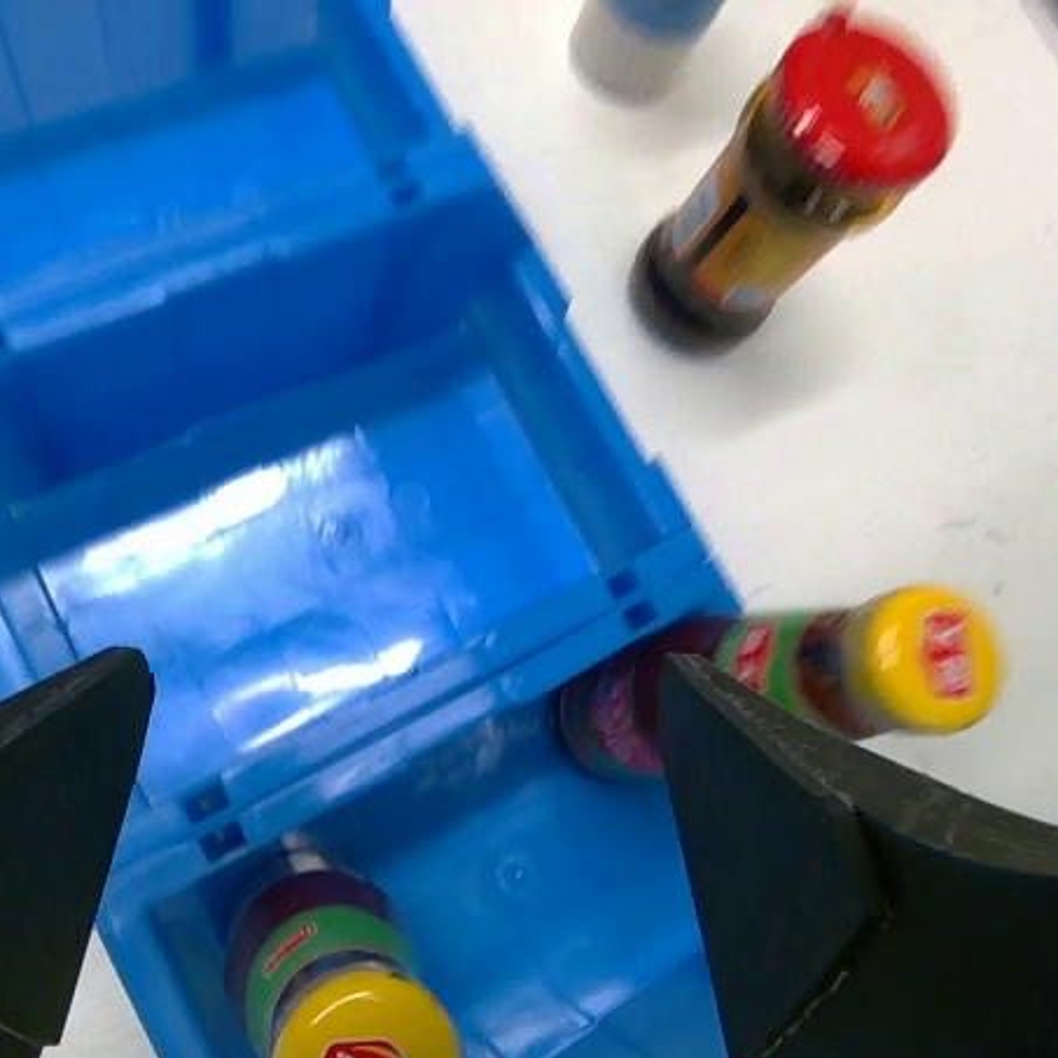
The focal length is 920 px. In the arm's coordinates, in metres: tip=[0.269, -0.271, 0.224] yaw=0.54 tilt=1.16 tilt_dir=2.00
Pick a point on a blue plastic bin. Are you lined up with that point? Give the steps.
Blue plastic bin: at (286, 561)
Going straight down, the gripper lands at: (321, 729)
Gap right in the image ~ -0.004 m
Gap up in the image ~ 0.076 m
Image right, in the arm's axes = (cos(yaw), sin(yaw)) = (cos(0.54), sin(0.54)) = (0.858, 0.514)
Image up, in the arm's axes = (-sin(yaw), cos(yaw)) = (-0.514, 0.858)
Move = gap right * image right + gap up * image up = -0.004 * (0.858, 0.514) + 0.076 * (-0.514, 0.858) = (-0.042, 0.063) m
Goal = tip + move = (0.269, -0.271) + (-0.042, 0.063) = (0.227, -0.208) m
Length of the move = sqrt((-0.042)**2 + 0.063**2) = 0.076 m
Lined up (within 0.02 m)? 0.076 >= 0.02, so no
